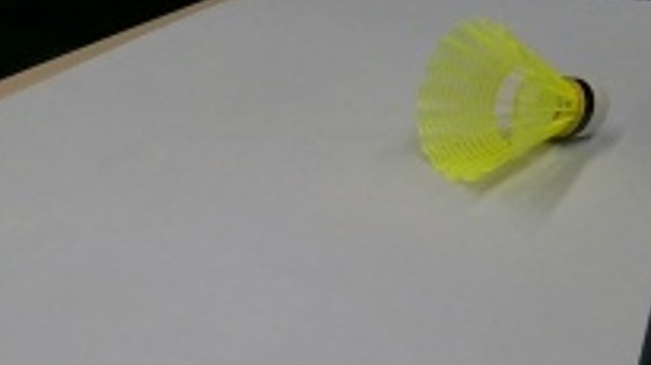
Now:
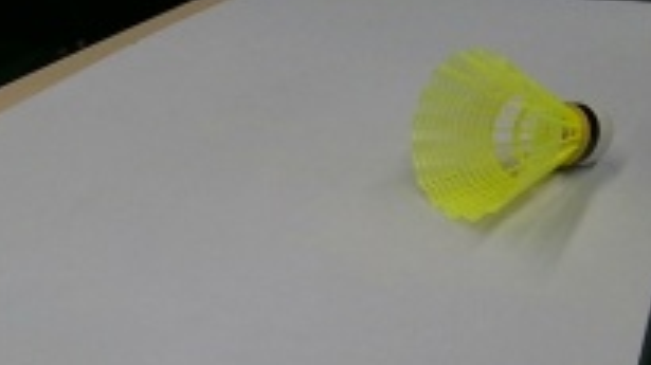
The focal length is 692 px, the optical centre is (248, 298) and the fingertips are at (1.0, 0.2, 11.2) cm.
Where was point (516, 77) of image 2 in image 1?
[515, 47]
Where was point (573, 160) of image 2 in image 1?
[568, 131]
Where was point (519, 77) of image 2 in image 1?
[518, 47]
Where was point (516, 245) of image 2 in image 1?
[510, 205]
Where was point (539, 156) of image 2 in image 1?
[537, 126]
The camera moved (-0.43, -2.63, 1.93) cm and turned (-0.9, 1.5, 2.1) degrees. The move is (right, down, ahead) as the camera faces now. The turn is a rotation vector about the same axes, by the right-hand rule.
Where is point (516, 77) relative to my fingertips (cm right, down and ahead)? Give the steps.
Match in image 1: (515, 47)
Lens distortion: small
Without the rotation = (515, 47) rotated by (0.9, -1.5, -2.1) degrees = (486, 28)
Disparity in y = 28 - 77 = -49 px
Pixels from centre = 28 - 298 = -270 px
Depth = (focal length * move down - pixels from centre * move ahead) / disparity = (692 * (-2.63) - (-270) * 1.93) / (-49) = (-1819.96 - (-521.1)) / (-49) = -1298.86 / (-49) = 26.5 cm
Right of the camera = (x - centre x) * depth / focal length = (516 - 248) * 26.5 / 692 = 10.3 cm
Down from the camera = (y - centre y) * depth / focal length = (77 - 298) * 26.5 / 692 = -8.5 cm
Offset = (right, down, depth) - fingertips = (10.3, -8.5, 26.5) - (1.0, 0.2, 11.2) = (9.3, -8.7, 15.3) cm
Between the fingers? no
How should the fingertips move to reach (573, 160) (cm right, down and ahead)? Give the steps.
Match in image 1: (568, 131)
Lens distortion: small
Without the rotation = (568, 131) rotated by (0.9, -1.5, -2.1) degrees = (541, 110)
Disparity in y = 110 - 160 = -50 px
Pixels from centre = 110 - 298 = -188 px
Depth = (focal length * move down - pixels from centre * move ahead) / disparity = (692 * (-2.63) - (-188) * 1.93) / (-50) = (-1819.96 - (-362.84)) / (-50) = -1457.12 / (-50) = 29.1 cm
Right of the camera = (x - centre x) * depth / focal length = (573 - 248) * 29.1 / 692 = 13.7 cm
Down from the camera = (y - centre y) * depth / focal length = (160 - 298) * 29.1 / 692 = -5.8 cm
Offset = (right, down, depth) - fingertips = (13.7, -5.8, 29.1) - (1.0, 0.2, 11.2) = (12.7, -6.0, 17.9) cm
Between the fingers? no
